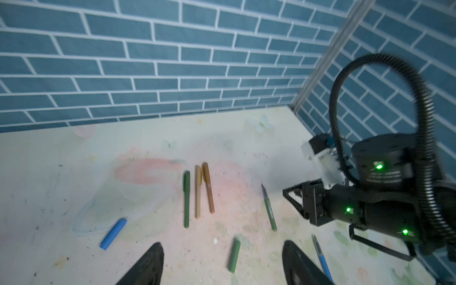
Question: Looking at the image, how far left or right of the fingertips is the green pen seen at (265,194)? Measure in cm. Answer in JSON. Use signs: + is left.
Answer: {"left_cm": -13.0}

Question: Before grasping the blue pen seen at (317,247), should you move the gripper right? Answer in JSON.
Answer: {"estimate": true}

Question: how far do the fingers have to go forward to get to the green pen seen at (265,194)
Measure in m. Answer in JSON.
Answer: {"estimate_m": 0.306}

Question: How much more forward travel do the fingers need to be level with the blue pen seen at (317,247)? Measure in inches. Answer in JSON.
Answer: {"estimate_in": 8.1}

